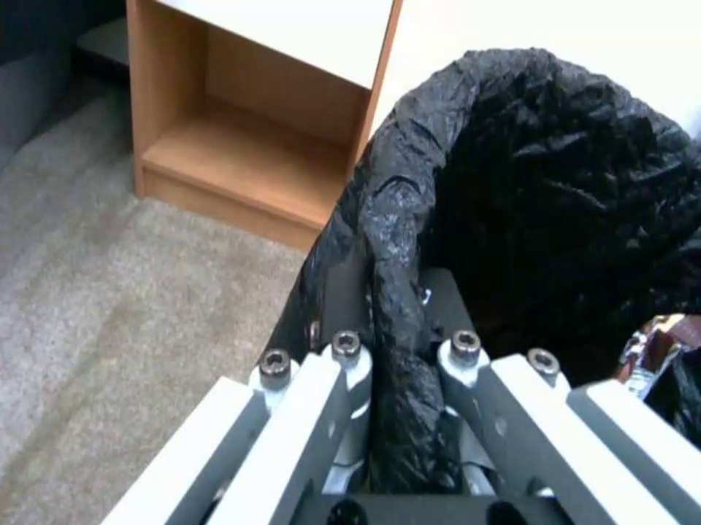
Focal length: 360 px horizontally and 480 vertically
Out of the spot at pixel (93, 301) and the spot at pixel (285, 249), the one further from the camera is the spot at pixel (285, 249).
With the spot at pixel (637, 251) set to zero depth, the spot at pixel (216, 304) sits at 0.356 m.
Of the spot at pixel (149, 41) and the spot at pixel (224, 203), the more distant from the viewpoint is the spot at pixel (224, 203).
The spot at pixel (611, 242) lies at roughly 0.219 m from the camera.
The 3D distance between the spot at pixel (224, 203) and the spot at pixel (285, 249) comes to 0.133 m.
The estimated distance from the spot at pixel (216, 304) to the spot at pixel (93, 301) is 0.167 m.
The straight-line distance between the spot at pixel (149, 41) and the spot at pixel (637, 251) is 0.677 m.
